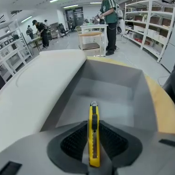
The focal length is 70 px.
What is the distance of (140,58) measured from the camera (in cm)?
168.5

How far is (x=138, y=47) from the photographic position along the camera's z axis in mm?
2290

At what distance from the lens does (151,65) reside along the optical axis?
1.420 m

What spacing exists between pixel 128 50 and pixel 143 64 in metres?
0.907

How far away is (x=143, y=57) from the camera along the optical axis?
169.9 cm

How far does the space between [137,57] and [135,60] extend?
238mm

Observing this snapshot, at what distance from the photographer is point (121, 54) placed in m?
1.835

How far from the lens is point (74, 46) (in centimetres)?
269.0

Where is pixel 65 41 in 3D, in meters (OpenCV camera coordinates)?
(-1.342, -2.723, 3.589)

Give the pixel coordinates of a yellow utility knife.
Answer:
(94, 135)

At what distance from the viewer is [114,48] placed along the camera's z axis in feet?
6.062

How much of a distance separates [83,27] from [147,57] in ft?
6.959

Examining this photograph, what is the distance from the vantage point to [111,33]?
1.504m

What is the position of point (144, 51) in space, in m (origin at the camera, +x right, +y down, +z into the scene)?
(2.134, -1.366, 1.988)
